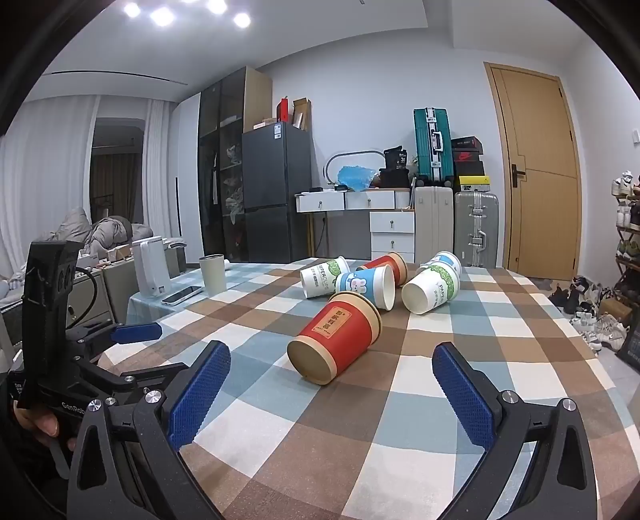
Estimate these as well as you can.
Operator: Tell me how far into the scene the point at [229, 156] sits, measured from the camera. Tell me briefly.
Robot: 2.78 metres or so.
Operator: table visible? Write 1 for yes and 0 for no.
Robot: 1
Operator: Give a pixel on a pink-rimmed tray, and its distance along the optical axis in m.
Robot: The camera can't see the pink-rimmed tray from here.
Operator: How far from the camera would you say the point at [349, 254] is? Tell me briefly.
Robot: Roughly 2.63 metres.
